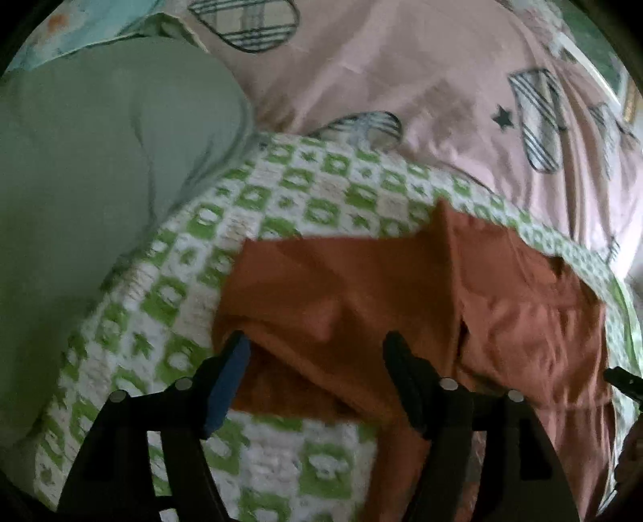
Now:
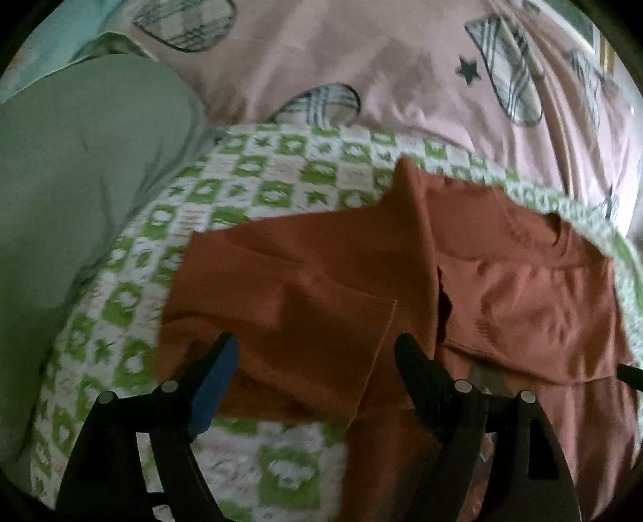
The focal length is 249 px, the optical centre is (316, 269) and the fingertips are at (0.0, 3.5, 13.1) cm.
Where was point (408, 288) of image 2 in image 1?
[435, 315]
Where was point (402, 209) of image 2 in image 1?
[437, 246]
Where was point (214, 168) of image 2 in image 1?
[261, 175]
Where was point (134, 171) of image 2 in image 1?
[180, 164]
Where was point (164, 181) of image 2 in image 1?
[210, 179]
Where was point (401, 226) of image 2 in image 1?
[434, 261]
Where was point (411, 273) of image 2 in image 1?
[439, 303]
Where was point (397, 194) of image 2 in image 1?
[434, 232]
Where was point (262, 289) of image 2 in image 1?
[312, 303]
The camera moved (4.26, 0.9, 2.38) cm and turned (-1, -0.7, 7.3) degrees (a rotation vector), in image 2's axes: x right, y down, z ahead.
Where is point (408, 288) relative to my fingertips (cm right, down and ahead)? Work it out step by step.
Same point in image 1: (435, 315)
Lens distortion: too large to triangulate
Depth ≈ 16.3 cm
Right of the camera ≈ 6.3 cm
Down from the camera ≈ 1.3 cm
Offset = (right, down, depth) - fingertips = (6.3, 1.3, 16.3) - (0.0, 3.5, 13.1) = (6.3, -2.2, 3.2) cm
Between the fingers? no
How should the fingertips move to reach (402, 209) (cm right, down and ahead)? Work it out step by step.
Same point in image 1: (437, 246)
Lens distortion: too large to triangulate
Depth ≈ 20.0 cm
Right of the camera ≈ 7.3 cm
Down from the camera ≈ -5.2 cm
Offset = (right, down, depth) - fingertips = (7.3, -5.2, 20.0) - (0.0, 3.5, 13.1) = (7.3, -8.7, 6.9) cm
Between the fingers? no
